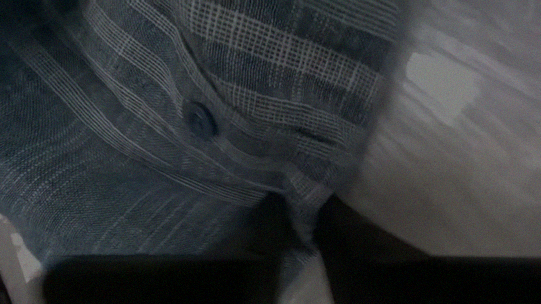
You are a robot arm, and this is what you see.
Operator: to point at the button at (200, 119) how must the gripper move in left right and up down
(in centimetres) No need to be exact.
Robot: Left by 4 cm and up by 3 cm
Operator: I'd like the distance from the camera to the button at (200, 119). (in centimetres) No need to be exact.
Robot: 10 cm
